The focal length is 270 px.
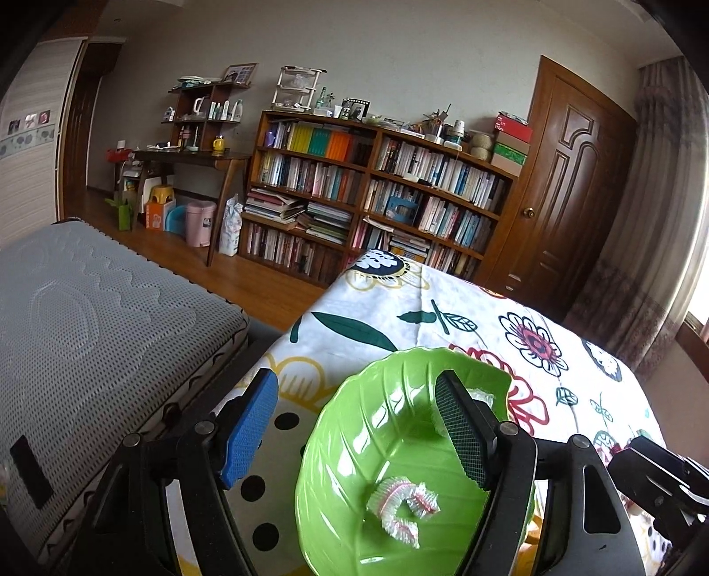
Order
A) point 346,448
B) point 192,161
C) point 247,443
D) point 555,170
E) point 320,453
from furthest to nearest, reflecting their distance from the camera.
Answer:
point 192,161 > point 555,170 > point 346,448 > point 320,453 > point 247,443

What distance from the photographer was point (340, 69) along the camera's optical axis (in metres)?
1.313

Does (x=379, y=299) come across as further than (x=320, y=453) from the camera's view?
Yes

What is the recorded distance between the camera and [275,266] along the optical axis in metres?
1.867

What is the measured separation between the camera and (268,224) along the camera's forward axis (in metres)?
1.696

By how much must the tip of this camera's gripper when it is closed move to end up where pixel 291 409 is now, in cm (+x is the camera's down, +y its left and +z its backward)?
(5.4, 5.2, -7.5)

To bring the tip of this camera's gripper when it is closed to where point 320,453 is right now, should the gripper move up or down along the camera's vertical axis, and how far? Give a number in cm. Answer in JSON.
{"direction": "down", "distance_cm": 6.0}

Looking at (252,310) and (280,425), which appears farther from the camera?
(252,310)

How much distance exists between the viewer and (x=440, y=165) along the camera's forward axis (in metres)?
1.364

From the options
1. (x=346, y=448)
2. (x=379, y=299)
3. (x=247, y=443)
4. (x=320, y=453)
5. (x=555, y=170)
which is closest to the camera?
(x=247, y=443)

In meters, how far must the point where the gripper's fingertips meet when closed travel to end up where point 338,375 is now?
0.125

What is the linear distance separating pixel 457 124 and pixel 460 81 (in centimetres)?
35.3

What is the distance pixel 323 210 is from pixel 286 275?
20.48 inches

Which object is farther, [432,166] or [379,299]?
[432,166]

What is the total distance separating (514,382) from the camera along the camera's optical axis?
11.64 inches

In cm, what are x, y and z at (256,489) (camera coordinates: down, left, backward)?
(12.6, 6.6, -14.1)

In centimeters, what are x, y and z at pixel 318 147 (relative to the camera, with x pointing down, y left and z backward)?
(-95.9, 23.2, -151.0)

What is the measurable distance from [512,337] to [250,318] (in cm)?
74.6

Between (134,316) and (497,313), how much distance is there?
90.6 centimetres

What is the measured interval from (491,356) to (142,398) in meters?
0.659

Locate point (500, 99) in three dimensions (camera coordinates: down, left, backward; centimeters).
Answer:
(-123.6, -89.3, -115.7)

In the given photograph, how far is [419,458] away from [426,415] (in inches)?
1.87

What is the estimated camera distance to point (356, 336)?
304 mm

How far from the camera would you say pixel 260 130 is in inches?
57.12

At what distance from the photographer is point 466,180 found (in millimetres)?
1357

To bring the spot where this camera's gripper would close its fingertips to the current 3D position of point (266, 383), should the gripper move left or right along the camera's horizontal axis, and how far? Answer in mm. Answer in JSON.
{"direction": "left", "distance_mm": 36}

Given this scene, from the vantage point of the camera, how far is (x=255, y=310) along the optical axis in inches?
56.40
